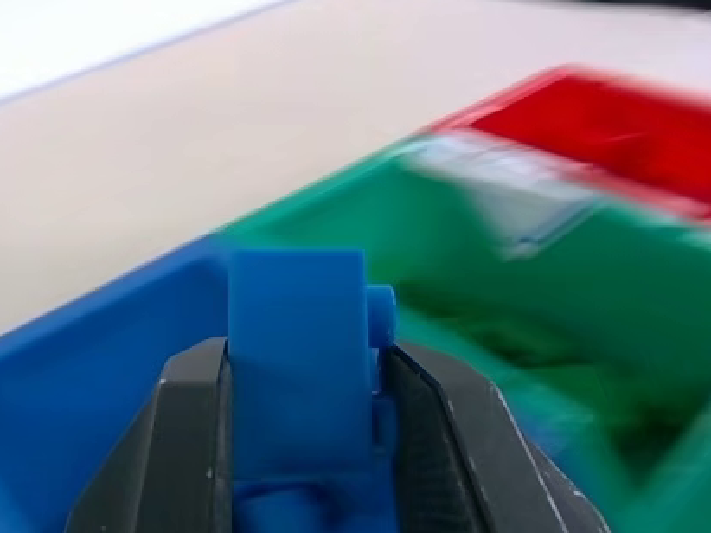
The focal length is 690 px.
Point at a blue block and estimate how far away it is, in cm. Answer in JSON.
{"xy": [301, 353], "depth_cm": 9.2}
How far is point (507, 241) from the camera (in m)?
0.28
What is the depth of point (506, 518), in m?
0.06
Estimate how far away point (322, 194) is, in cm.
27.1
